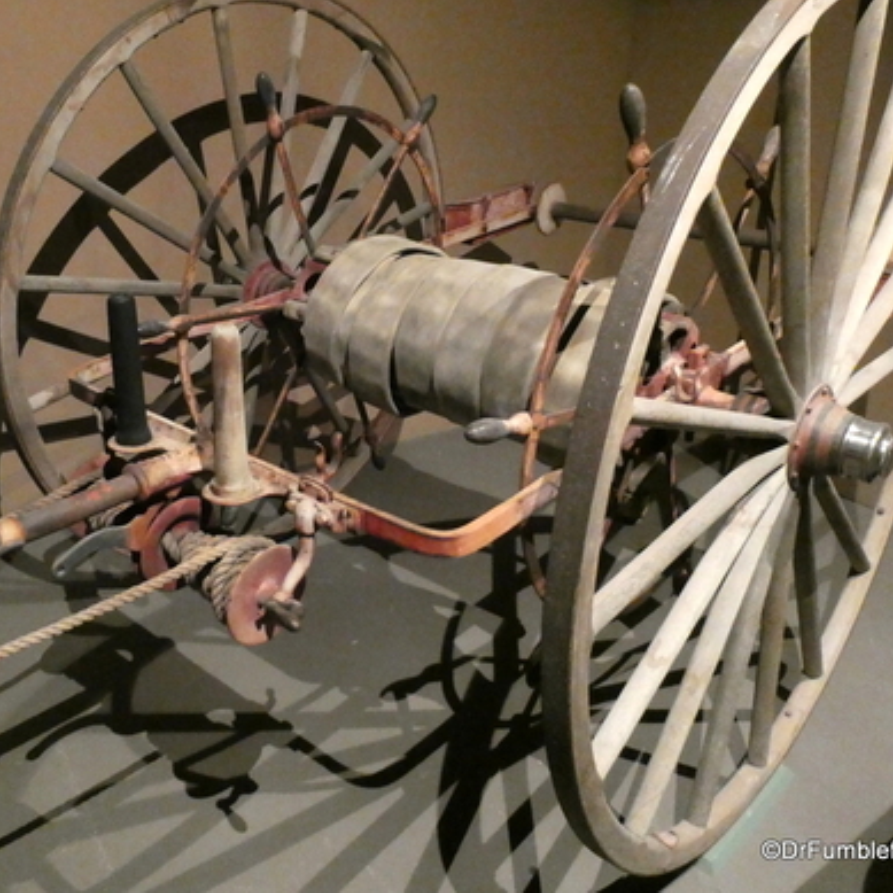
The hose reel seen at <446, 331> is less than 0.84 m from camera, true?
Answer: no
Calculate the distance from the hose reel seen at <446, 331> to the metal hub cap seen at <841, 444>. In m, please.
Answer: 0.63 m
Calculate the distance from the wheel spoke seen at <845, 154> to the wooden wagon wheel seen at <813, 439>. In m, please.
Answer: 0.37 m
